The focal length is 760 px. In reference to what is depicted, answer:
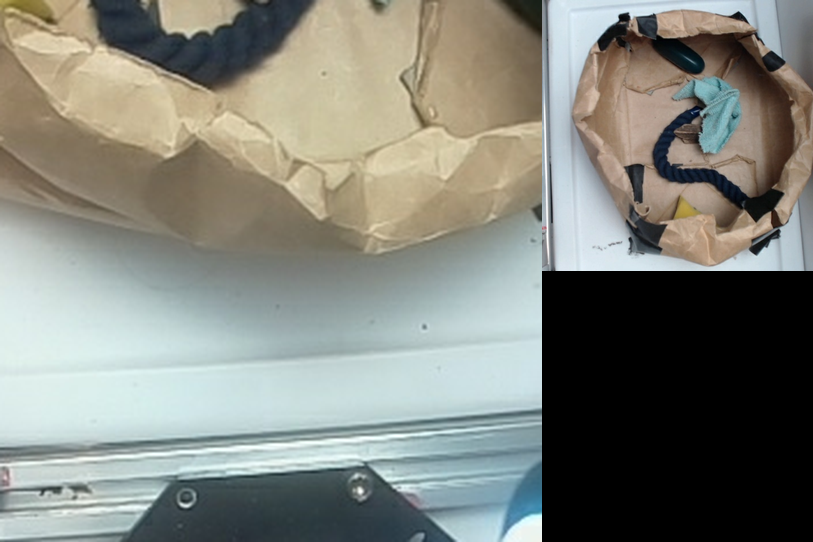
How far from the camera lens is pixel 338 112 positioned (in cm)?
28.9

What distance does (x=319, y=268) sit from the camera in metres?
0.299

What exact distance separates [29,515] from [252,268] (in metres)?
0.131

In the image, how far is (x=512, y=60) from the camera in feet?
0.972

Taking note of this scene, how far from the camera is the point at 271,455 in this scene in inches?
11.77

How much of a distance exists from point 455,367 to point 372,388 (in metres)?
0.034

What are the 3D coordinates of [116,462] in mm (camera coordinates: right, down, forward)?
(-60, 75, 294)

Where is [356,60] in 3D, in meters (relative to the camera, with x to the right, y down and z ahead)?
(0.033, -0.079, 0.290)

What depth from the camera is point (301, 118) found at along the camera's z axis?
0.287 metres

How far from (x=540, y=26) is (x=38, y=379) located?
0.234 m

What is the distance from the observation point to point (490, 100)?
0.967 ft

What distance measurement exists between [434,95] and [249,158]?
13.2 centimetres

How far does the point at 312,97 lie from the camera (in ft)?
0.944

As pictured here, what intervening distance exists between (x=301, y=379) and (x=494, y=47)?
14.7 cm

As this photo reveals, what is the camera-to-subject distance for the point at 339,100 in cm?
28.9

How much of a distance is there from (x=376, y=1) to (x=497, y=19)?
46 mm

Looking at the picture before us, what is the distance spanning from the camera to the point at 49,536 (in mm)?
291

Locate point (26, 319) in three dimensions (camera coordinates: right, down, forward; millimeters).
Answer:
(-94, 19, 288)
